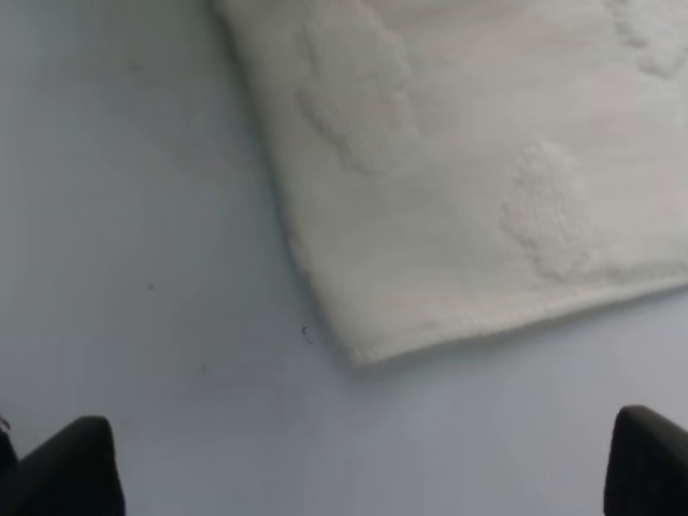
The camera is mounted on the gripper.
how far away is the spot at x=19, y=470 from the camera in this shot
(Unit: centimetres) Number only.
9.4

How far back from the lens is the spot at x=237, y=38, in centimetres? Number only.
18.4

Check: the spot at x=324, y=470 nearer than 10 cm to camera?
no

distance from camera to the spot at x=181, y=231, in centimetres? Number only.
20.3

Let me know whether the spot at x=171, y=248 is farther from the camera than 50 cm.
no

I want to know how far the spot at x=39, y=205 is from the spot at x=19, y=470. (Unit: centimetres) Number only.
12.7

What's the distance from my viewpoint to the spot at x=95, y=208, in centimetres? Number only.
20.2

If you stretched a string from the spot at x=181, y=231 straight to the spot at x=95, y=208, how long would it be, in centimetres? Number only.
2.7

